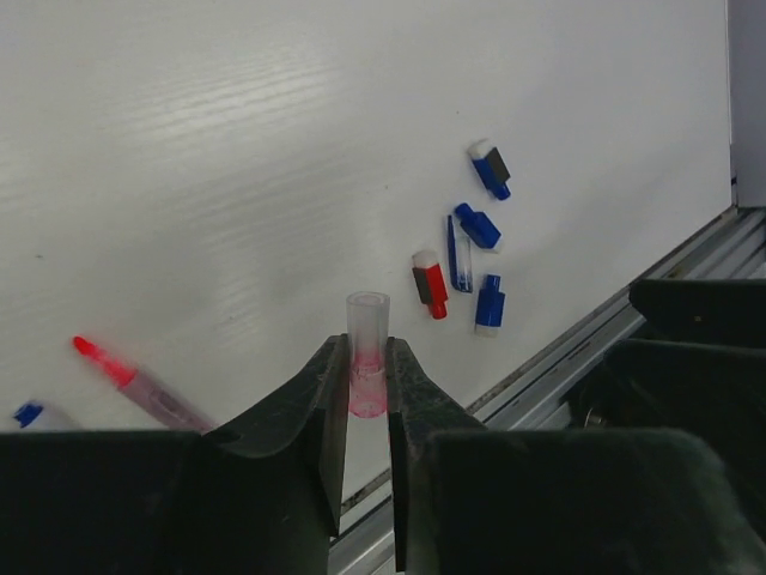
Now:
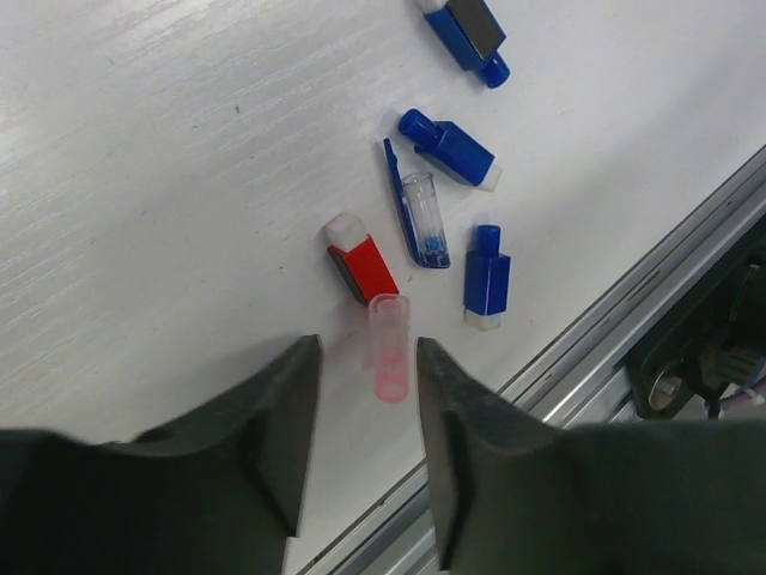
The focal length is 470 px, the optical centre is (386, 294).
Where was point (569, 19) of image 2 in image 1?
[539, 173]
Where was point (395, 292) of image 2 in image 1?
[445, 299]
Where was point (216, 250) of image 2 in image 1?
[363, 255]
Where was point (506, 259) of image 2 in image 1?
[503, 295]
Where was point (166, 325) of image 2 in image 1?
[332, 290]
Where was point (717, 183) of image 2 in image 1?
[624, 282]
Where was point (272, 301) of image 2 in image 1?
[381, 290]
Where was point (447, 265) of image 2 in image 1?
[470, 291]
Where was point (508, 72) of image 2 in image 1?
[509, 193]
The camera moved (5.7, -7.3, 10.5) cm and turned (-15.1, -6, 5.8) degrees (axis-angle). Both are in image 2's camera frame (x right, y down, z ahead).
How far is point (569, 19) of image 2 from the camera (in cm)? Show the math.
Same point in image 1: (539, 173)
Lens distortion: small
Corrected for the turn = (539, 173) rotated by (15.1, 6, -5.8) degrees = (596, -2)
Parallax in x = 596 - 569 = 27 px
Pixels from centre = 596 - 386 = 210 px
Depth = (focal length × move right - pixels from centre × move ahead) / parallax = (470 × 5.7 - 210 × 10.5) / 27 = (2679 - 2205) / 27 = 474 / 27 = 17.6 cm
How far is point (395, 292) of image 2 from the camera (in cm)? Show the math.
Same point in image 1: (445, 299)
Lens distortion: small
Corrected for the turn = (445, 299) rotated by (15.1, 6, -5.8) degrees = (493, 162)
Parallax in y = 162 - 292 = -130 px
Pixels from centre = 162 - 294 = -132 px
Depth = (focal length × move down - pixels from centre × move ahead) / parallax = (470 × (-7.3) - (-132) × 10.5) / (-130) = (-3431 - (-1386)) / (-130) = -2045 / (-130) = 15.7 cm
